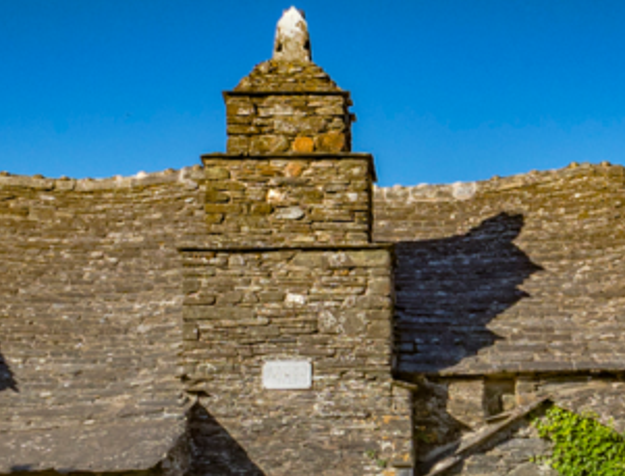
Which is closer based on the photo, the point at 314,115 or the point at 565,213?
the point at 314,115

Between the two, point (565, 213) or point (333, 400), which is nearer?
point (333, 400)

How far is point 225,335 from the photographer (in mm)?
15563

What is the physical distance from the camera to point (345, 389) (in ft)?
50.4

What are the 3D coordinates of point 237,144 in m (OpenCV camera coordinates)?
(-1.10, -1.39, 16.14)

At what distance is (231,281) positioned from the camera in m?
15.6

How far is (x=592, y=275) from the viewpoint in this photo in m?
17.6

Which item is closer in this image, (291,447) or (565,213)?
(291,447)

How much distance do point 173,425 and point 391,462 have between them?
3.08 meters

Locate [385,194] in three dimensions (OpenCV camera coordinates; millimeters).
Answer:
(1372, -821, 20352)

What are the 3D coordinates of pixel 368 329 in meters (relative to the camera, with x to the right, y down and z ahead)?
(0.80, 1.29, 15.36)

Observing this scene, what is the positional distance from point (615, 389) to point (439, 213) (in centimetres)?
562

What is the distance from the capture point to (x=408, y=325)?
1667 cm

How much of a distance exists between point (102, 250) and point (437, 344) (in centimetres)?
638

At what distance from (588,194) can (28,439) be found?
1047 centimetres

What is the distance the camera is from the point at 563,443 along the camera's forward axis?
13.5 metres

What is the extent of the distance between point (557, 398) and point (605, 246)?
13.1ft

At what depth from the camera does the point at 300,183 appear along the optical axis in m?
15.9

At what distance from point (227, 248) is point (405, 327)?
3.07 metres

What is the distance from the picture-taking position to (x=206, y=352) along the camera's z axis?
15.5 meters

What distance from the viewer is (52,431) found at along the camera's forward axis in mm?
14942
